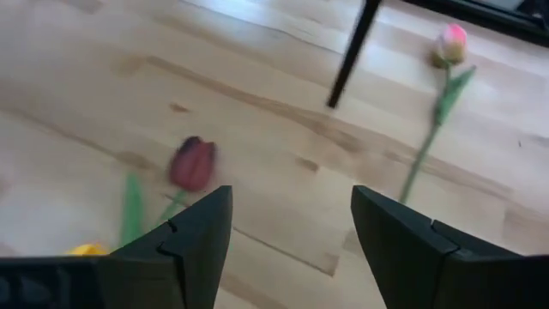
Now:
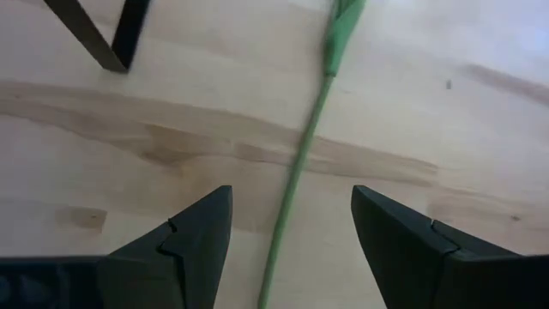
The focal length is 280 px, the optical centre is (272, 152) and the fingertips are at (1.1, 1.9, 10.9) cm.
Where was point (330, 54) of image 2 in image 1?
[439, 114]
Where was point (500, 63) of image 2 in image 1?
out of view
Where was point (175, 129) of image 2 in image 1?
[354, 135]
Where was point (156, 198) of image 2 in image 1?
[342, 166]
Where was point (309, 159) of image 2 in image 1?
[424, 165]
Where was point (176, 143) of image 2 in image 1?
[354, 142]
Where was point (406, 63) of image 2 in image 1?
[486, 126]
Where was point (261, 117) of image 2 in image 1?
[397, 138]
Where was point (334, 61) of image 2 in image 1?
[441, 118]
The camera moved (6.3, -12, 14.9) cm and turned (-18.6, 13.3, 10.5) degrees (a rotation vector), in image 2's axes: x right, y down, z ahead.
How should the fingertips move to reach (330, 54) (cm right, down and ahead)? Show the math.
In image 1: (439, 114)
Lens distortion: small
With the camera's turn undone = (439, 114) rotated by (18.6, -13.3, -10.5) degrees = (356, -2)
Parallax in y = -2 − 54 = -56 px
Pixels from centre = -2 − 152 = -154 px
Depth = (focal length × move down − pixels from centre × move ahead) / parallax = (280 × (-12) − (-154) × 14.9) / (-56) = (-3360 − (-2294.6)) / (-56) = -1065.4 / (-56) = 19.0 cm
Right of the camera = (x − centre x) × depth / focal length = (330 − 272) × 19.0 / 280 = 3.9 cm
Down from the camera = (y − centre y) × depth / focal length = (54 − 152) × 19.0 / 280 = -6.7 cm
Offset = (right, down, depth) − fingertips = (3.9, -6.7, 19.0) − (1.1, 1.9, 10.9) = (2.8, -8.6, 8.1) cm
Is that point where the fingertips would close? no
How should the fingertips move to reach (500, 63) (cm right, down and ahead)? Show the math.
In image 1: out of view, so can't triangulate
Depth ≈ 22.9 cm
Right of the camera ≈ 18.9 cm
Down from the camera ≈ -7.4 cm
Offset = (right, down, depth) − fingertips = (18.9, -7.4, 22.9) − (1.1, 1.9, 10.9) = (17.8, -9.3, 12.0) cm
Is that point where the fingertips would close? no
